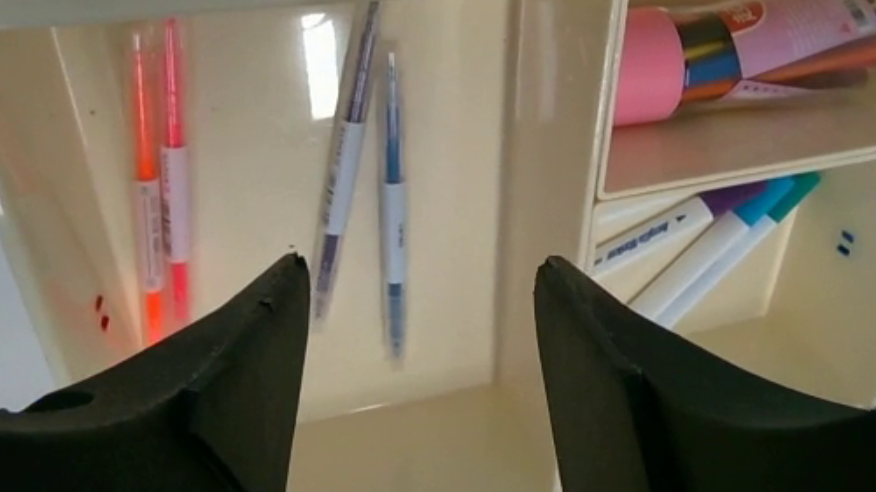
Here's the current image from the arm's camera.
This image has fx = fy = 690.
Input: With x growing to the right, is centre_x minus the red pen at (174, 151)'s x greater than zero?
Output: yes
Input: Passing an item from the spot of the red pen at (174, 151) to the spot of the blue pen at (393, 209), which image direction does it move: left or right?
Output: right
